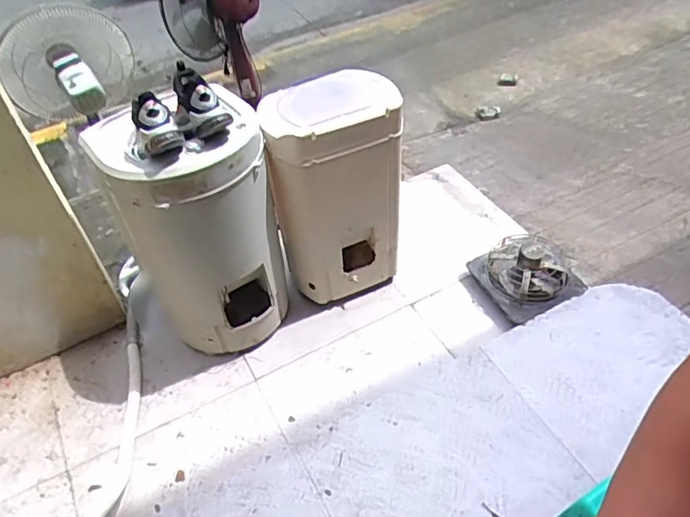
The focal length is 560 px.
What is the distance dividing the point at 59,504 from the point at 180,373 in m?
0.507

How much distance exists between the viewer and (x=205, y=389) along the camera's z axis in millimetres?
1889

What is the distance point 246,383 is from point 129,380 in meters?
0.399

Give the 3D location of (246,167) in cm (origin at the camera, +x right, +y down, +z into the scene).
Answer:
(-26.0, -24.0, 147.8)

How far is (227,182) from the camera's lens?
1.450 metres

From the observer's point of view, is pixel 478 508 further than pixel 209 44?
No

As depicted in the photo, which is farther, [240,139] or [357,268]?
[357,268]

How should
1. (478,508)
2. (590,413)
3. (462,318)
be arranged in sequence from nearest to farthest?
(478,508)
(590,413)
(462,318)

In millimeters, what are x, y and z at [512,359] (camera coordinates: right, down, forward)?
(490, 295, 1632)

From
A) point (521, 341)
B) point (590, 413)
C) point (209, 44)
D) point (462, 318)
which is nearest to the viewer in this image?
point (590, 413)

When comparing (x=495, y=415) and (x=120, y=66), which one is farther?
(x=120, y=66)

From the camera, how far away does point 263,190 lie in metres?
1.640

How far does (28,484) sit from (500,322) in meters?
1.608

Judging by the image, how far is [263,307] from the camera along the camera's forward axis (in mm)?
1861

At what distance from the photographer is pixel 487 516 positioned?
4.414 feet

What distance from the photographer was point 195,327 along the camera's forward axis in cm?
182.4

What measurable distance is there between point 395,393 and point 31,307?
121.5cm

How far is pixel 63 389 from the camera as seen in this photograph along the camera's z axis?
1.905 m

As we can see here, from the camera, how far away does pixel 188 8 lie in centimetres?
212.4

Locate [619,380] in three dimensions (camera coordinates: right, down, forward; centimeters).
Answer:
(76.8, 34.1, 156.4)

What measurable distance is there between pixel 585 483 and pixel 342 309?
39.13 inches

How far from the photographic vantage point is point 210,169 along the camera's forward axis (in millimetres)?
1401

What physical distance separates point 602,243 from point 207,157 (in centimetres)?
174.2
